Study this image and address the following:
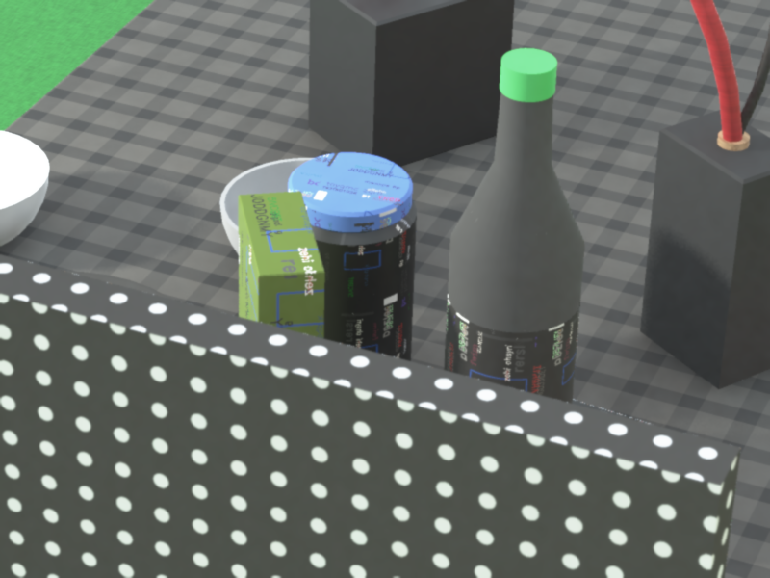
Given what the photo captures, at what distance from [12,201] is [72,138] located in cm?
11.9

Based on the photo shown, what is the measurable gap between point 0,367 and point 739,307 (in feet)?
2.92

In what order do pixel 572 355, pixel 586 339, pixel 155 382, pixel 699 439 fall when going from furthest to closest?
1. pixel 586 339
2. pixel 572 355
3. pixel 155 382
4. pixel 699 439

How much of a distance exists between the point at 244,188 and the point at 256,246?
30.8 centimetres

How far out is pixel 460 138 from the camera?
1.90 metres

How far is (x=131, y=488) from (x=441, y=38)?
107.4 centimetres

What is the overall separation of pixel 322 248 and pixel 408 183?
0.07m

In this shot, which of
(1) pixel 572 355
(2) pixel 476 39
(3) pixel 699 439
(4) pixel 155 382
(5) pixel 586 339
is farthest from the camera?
(2) pixel 476 39

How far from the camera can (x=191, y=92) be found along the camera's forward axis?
1971 millimetres

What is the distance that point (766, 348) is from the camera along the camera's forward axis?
1658 mm

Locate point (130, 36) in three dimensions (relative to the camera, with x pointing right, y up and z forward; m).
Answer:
(-0.204, 0.203, 2.049)

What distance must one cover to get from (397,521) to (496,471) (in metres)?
0.04

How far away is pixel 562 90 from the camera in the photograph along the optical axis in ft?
6.54

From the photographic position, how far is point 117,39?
204.4 centimetres

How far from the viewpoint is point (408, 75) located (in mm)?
1843

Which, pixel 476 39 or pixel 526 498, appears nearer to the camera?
pixel 526 498

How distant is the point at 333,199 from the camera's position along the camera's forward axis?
1.55m

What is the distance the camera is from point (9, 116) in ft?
11.12

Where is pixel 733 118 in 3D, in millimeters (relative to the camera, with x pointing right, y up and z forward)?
(216, 106, 1582)

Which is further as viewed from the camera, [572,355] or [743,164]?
[743,164]

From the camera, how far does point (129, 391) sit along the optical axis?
786mm

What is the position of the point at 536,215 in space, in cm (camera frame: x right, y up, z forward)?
(8.3, 4.1, 140.6)
